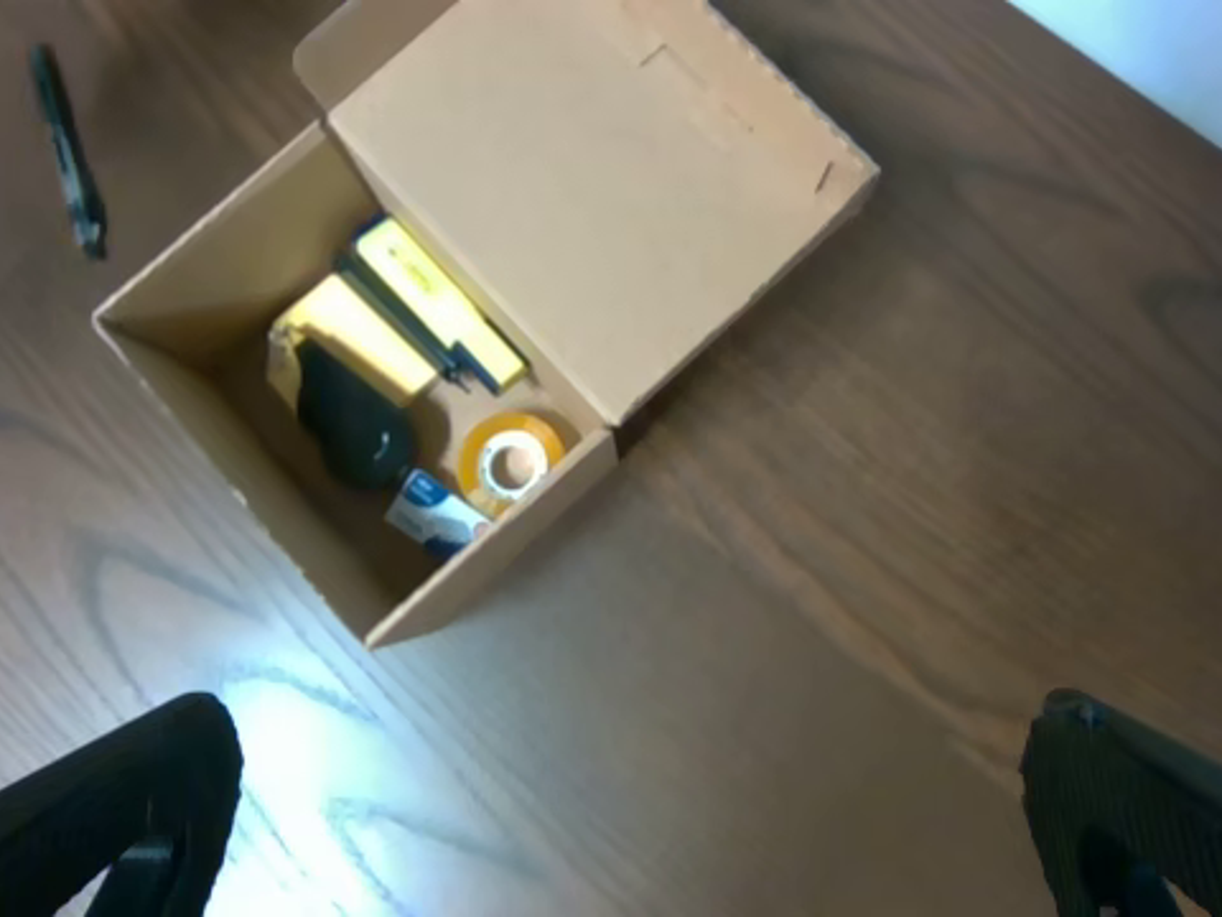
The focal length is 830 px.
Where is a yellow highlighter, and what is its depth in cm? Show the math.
Position in the image: (426, 289)
Edge pixels: (369, 230), (513, 381)
Apparent size = sqrt((513 - 369)^2 + (381 - 230)^2) = 209 px
Physical size: about 11.0 cm
Distance from the camera = focal length * physical size / apparent size = 830 * 11.0 / 209 = 43.7 cm
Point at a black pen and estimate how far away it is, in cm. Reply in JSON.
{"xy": [85, 207], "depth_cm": 46.3}
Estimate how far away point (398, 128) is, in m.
0.36
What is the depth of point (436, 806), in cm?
41.6
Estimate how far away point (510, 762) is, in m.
0.42
